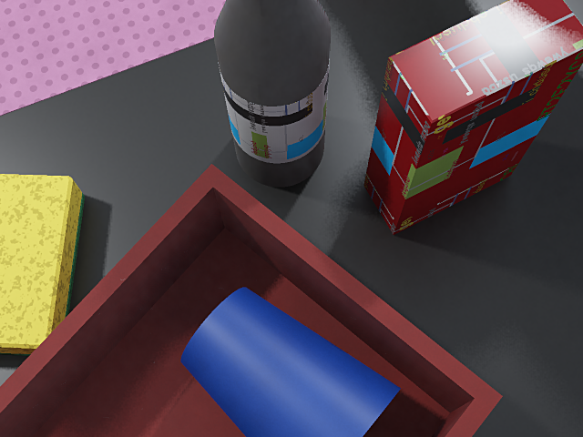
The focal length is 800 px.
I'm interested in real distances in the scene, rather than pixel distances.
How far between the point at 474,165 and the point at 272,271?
141 mm

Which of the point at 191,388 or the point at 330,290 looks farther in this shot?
the point at 191,388

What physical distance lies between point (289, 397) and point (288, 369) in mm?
14

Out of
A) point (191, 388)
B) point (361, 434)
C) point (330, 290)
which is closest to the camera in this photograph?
point (361, 434)

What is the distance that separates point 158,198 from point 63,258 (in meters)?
0.076

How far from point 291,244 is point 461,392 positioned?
0.119 m

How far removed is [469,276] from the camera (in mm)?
505

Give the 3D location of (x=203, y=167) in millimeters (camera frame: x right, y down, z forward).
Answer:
(-59, -35, 533)

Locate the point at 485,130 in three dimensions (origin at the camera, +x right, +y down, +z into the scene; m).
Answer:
(0.100, -0.045, 0.412)

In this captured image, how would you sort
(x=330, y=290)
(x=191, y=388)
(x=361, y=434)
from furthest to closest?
(x=191, y=388) → (x=330, y=290) → (x=361, y=434)

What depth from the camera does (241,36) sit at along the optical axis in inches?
14.95

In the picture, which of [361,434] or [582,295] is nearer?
[361,434]

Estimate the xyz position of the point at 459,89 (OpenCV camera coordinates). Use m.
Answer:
(0.077, -0.059, 0.367)

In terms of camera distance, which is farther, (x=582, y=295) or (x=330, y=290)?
(x=582, y=295)

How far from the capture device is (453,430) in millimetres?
402

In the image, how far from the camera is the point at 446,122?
1.217 ft

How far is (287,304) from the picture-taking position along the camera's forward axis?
0.498 m

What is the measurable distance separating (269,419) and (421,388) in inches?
4.44

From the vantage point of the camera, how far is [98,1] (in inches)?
59.91

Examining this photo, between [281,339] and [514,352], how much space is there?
15.7 centimetres

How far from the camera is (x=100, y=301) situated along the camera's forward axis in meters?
0.426

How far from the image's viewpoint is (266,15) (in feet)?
1.197

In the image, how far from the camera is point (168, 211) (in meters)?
0.443
